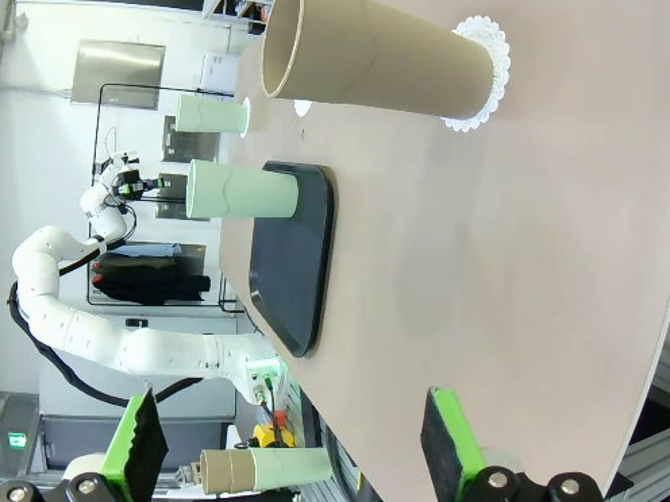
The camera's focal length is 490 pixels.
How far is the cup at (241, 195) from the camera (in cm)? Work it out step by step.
True span: about 7.0 cm
Endpoints: (240, 217), (243, 168)
Apparent span = sqrt((243 - 240)^2 + (217 - 168)^2) = 49 px
Distance from the camera = focal length * true span / apparent span = 490 * 7.0 / 49 = 70.0 cm
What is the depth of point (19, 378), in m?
4.233
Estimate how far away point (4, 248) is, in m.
3.976
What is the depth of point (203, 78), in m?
4.231
